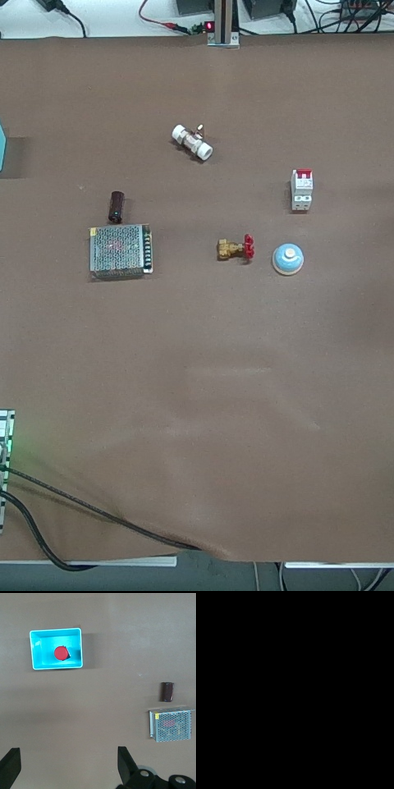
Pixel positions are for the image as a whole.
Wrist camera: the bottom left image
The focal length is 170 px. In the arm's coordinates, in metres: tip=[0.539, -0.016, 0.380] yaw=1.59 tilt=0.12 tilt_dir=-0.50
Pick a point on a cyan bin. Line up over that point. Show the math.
Cyan bin: pixel (56, 666)
Spot straight below the gripper: (84, 685)
Error right in the picture ≈ -0.080 m
Error up in the picture ≈ 0.065 m
Picture right, in the arm's axes = (cos(yaw), sin(yaw)) = (cos(1.59), sin(1.59)) = (-0.019, 1.000)
Picture up, in the arm's axes = (-sin(yaw), cos(yaw)) = (-1.000, -0.019)
Move = error right * picture right + error up * picture up = -0.080 * (-0.019, 1.000) + 0.065 * (-1.000, -0.019) = (-0.063, -0.081) m
Goal = tip + move = (0.539, -0.016) + (-0.063, -0.081) = (0.476, -0.097) m
Length of the move = sqrt((-0.063)^2 + (-0.081)^2) = 0.103 m
Lined up before the move (within 0.02 m)? 0.103 >= 0.02, so no
